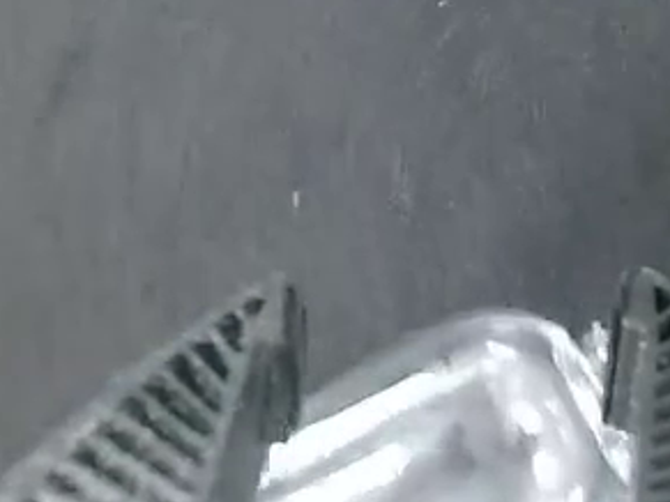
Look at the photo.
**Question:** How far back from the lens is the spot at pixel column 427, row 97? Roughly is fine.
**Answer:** It's about 7 in away.

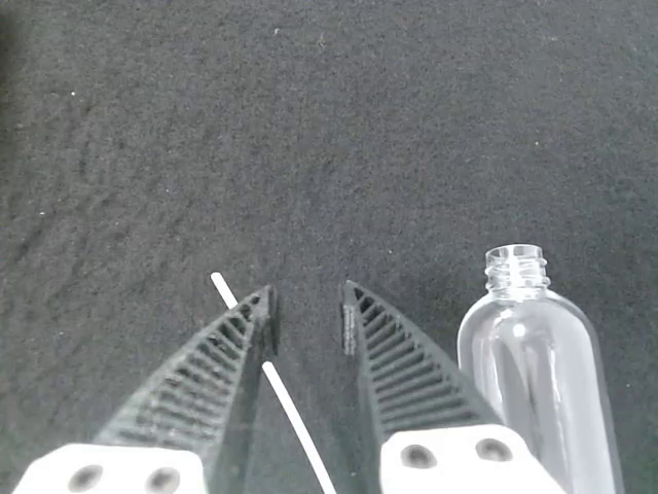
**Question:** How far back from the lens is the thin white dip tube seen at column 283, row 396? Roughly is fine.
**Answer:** It's about 6 in away.

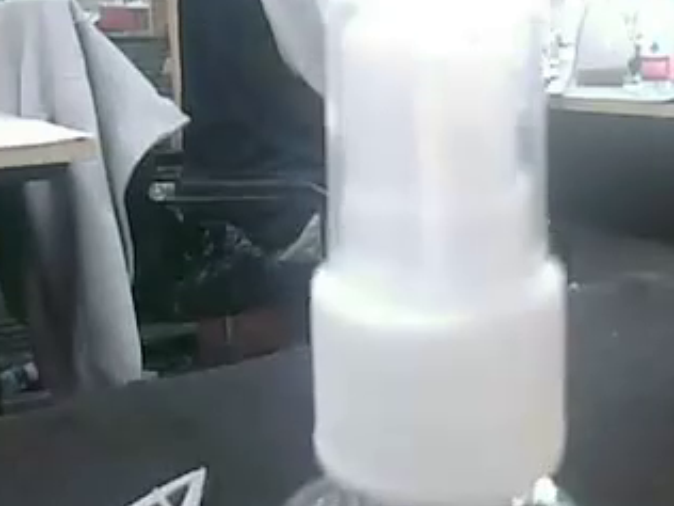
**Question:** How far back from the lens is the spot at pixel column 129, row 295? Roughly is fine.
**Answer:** It's about 63 in away.

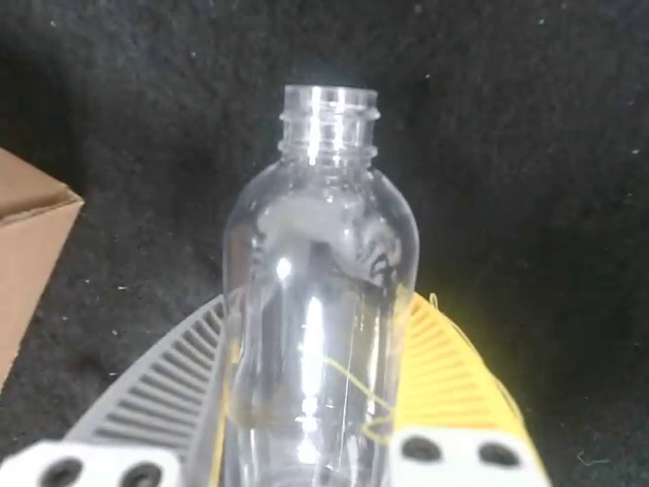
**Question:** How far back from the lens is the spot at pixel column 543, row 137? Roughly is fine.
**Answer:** It's about 4 in away.

